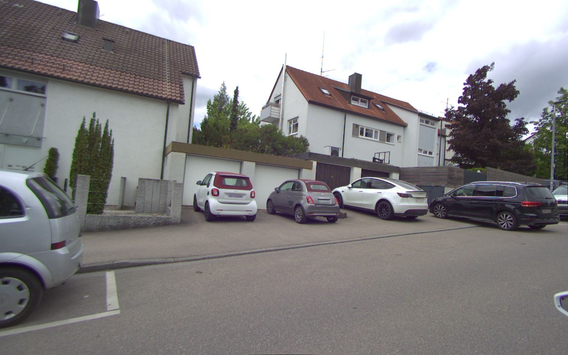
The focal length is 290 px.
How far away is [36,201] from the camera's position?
128 inches

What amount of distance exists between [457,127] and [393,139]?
30.6 feet

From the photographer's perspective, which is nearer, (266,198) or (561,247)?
(561,247)

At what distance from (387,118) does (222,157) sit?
17548 millimetres

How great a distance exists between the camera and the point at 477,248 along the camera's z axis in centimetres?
689

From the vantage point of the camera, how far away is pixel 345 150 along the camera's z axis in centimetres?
2355

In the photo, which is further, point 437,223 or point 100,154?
point 437,223

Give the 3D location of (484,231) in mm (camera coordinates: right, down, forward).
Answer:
(6296, 1587, 9239)

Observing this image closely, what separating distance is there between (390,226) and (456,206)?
4.14 m

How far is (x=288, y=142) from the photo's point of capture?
65.5 feet

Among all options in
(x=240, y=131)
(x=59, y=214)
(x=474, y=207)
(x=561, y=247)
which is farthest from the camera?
(x=240, y=131)

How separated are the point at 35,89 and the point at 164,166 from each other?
5856 millimetres

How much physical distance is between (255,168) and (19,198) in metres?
10.4

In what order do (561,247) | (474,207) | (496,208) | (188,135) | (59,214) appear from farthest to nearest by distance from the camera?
(188,135)
(474,207)
(496,208)
(561,247)
(59,214)

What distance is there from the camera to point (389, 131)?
2639 centimetres

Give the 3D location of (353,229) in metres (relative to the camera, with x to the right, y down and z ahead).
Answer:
(2.13, 1.50, 9.15)

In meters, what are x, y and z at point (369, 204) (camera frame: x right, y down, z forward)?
(3.51, 1.00, 12.33)

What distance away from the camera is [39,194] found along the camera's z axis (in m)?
3.22

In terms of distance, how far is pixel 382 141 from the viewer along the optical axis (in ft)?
83.4

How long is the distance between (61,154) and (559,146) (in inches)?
1457

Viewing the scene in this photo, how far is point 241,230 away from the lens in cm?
821

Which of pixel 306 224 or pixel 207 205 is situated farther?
pixel 306 224

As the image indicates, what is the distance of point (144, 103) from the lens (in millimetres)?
13612
